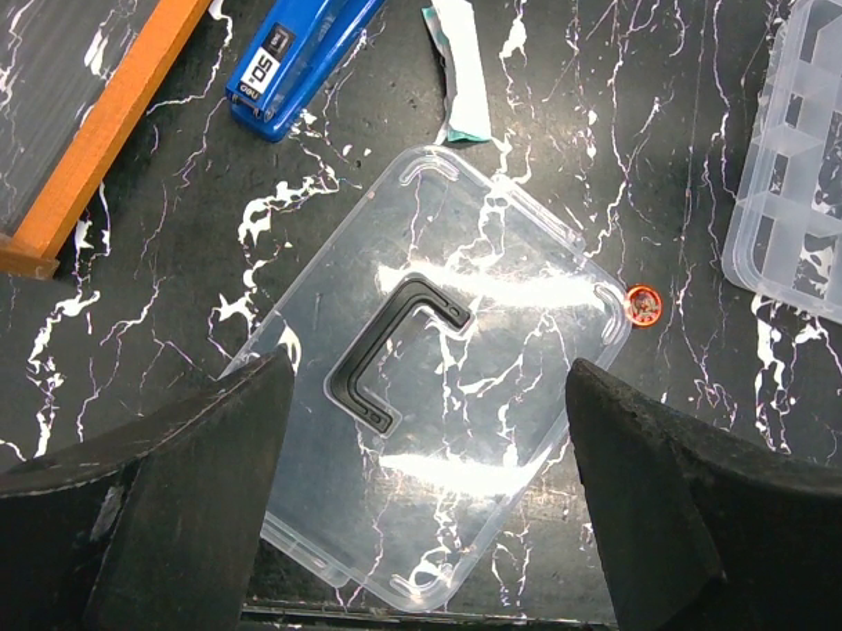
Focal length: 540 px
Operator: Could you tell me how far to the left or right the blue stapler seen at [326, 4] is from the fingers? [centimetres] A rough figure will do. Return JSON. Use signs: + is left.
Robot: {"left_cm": 5}
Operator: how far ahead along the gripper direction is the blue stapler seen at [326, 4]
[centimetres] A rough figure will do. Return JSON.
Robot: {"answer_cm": 21}
